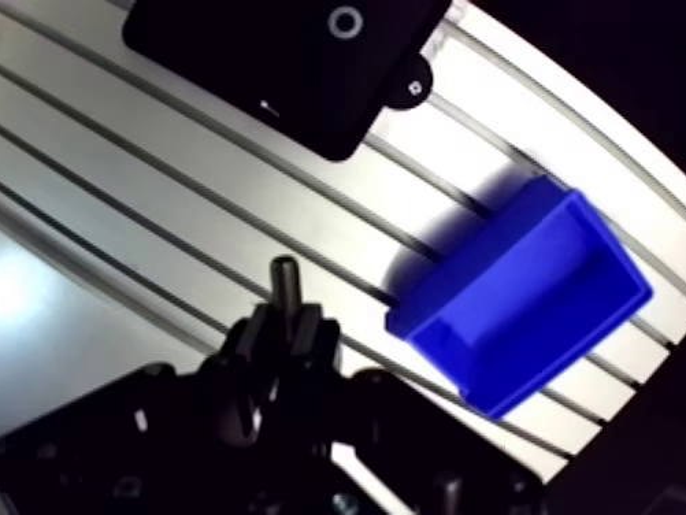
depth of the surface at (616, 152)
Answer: 36.4 cm
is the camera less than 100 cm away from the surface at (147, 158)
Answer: Yes
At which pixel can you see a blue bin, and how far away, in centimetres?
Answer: (533, 295), 40.1 cm
